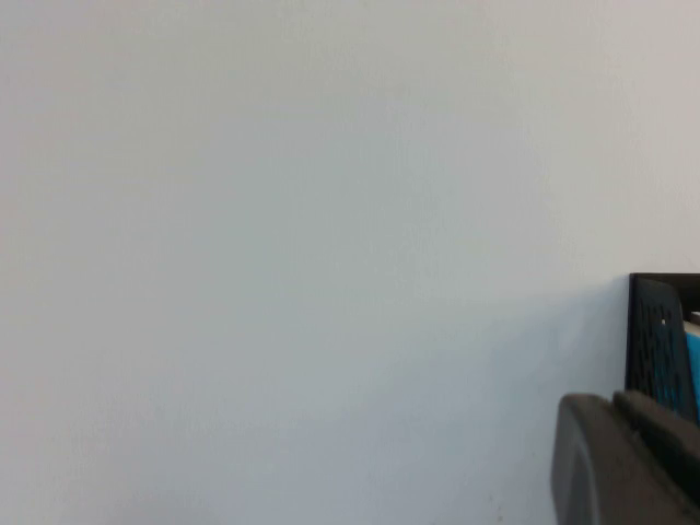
**Question:** Depth estimate for pixel (678, 436), please. I need it in centimeters.
**Answer:** 9.2

**Question:** From this vantage point, how far off is pixel (620, 499) in centimeters?
**Answer:** 7.7

**Question:** Judge whether pixel (627, 463) lies more than 6 centimetres away from the camera. (yes/no)
**Answer:** yes

**Question:** Quick one: depth of pixel (573, 467) in centimeters?
**Answer:** 10.3

**Question:** Say the depth of pixel (652, 447). I need it in centimeters.
**Answer:** 9.3

**Question:** the depth at pixel (578, 438) in centimeters?
**Answer:** 9.9

